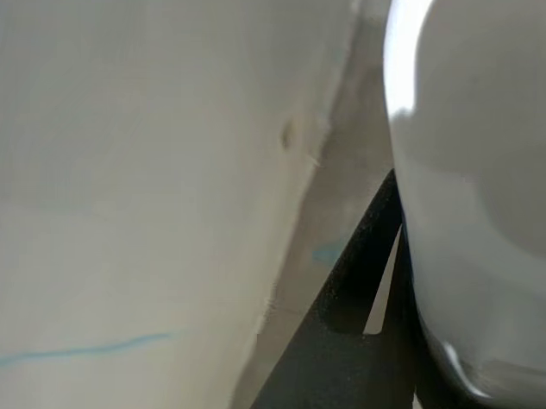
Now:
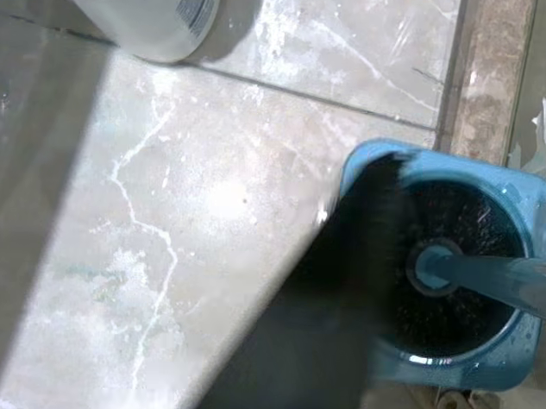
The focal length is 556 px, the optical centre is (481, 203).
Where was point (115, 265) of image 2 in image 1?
out of view
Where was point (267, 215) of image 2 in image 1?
out of view
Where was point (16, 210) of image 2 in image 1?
out of view
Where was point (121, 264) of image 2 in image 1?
out of view
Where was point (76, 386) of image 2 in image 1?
out of view
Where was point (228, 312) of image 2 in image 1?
out of view
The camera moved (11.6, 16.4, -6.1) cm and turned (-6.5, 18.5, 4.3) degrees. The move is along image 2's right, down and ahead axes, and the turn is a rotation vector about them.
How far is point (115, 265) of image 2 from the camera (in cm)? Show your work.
Match in image 1: out of view, so can't triangulate
Depth: about 35.3 cm
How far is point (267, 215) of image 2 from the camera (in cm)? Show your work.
Match in image 1: out of view, so can't triangulate
Depth: about 37.4 cm
